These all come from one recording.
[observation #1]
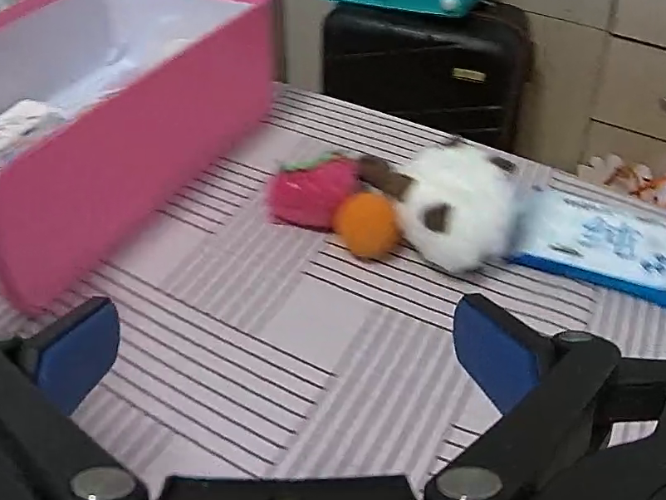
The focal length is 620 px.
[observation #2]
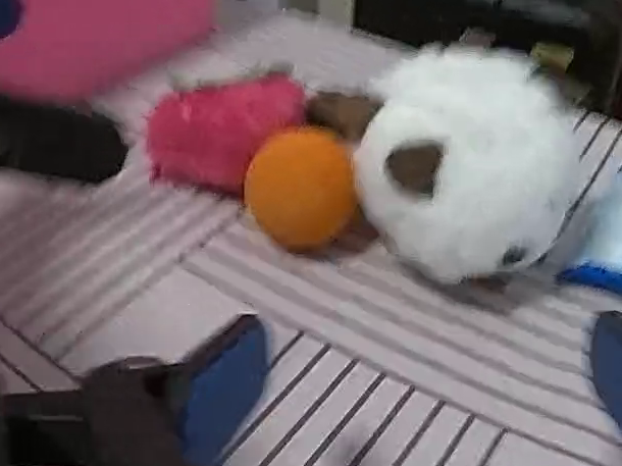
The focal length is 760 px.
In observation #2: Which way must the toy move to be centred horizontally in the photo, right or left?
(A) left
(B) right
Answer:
B
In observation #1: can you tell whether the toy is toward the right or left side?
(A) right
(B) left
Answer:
A
